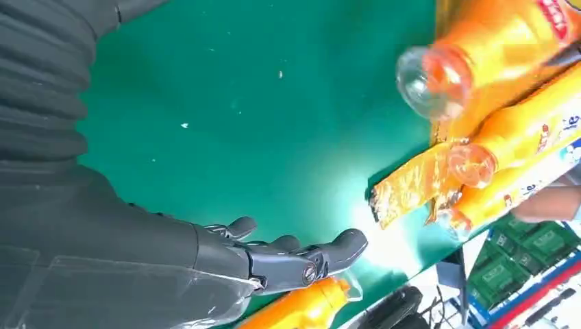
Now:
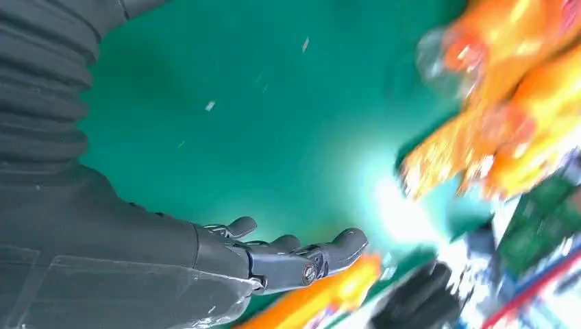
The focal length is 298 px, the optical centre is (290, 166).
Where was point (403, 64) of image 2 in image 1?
[374, 97]
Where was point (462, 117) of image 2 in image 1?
[432, 149]
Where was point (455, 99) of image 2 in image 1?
[427, 130]
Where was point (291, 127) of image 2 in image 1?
[263, 151]
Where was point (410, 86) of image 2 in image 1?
[381, 119]
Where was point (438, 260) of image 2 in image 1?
[410, 285]
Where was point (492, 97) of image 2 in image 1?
[459, 134]
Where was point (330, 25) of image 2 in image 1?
[304, 58]
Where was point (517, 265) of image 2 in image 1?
[488, 294]
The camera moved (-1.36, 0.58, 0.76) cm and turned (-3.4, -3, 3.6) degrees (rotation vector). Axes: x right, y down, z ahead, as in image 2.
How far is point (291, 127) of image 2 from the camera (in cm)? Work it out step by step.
In image 1: (263, 151)
Lens distortion: small
With the camera's turn undone = (263, 151) rotated by (3.4, 3, -3.6) degrees = (277, 135)
Disparity in x = 277 - 291 = -14 px
Pixels from centre = 277 - 290 = -13 px
Depth = (focal length · move right - pixels from centre · move ahead) / disparity = (298 · (-1.36) - (-13) · 0.76) / (-14) = (-405.28 - (-9.88)) / (-14) = -395.4 / (-14) = 28.2 cm
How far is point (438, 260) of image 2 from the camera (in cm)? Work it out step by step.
In image 1: (410, 285)
Lens distortion: small
With the camera's turn undone = (410, 285) rotated by (3.4, 3, -3.6) degrees = (433, 259)
Disparity in x = 433 - 438 = -5 px, too small to triangulate
Depth by eye ≈ 74.0 cm
